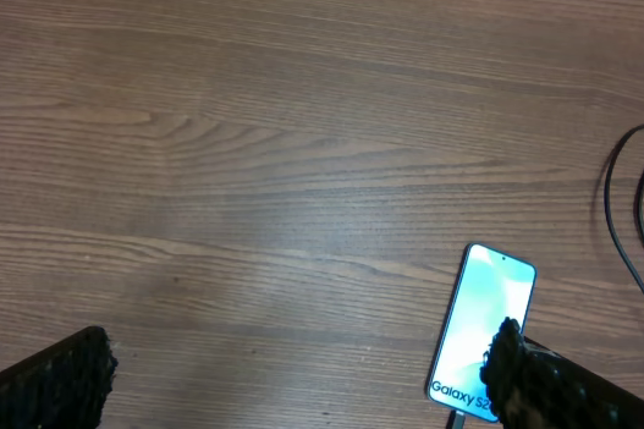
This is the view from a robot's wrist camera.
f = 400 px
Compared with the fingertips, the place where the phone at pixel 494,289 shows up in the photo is higher.
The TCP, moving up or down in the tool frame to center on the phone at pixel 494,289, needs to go 173 millimeters down.
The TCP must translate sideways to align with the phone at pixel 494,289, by 189 millimeters to the right.
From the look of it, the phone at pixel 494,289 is 396 millimeters from the camera.
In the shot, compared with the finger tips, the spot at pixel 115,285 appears higher.
